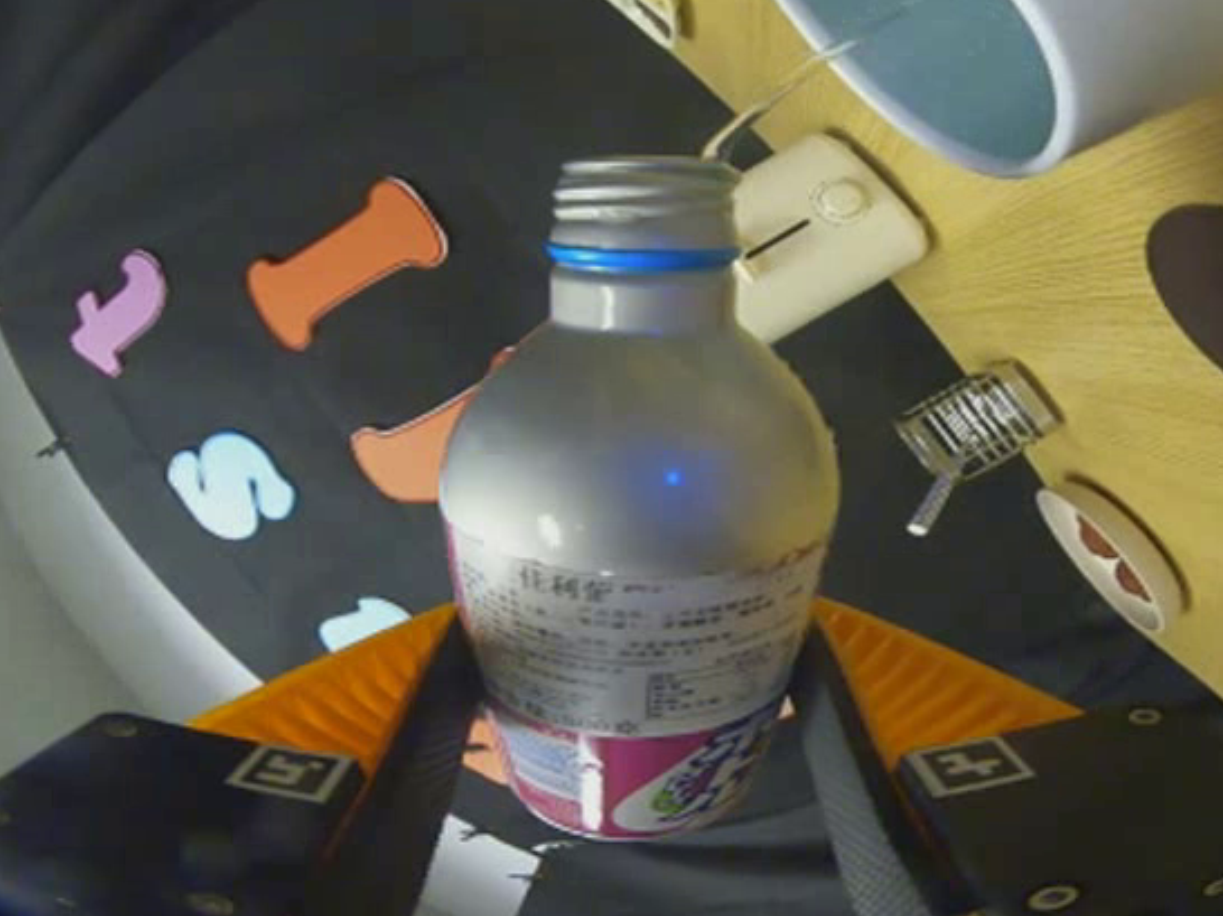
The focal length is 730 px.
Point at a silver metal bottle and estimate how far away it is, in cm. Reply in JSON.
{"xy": [637, 462], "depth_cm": 9.7}
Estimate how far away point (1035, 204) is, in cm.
30.5
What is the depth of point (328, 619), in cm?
95.6
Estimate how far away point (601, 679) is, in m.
0.103
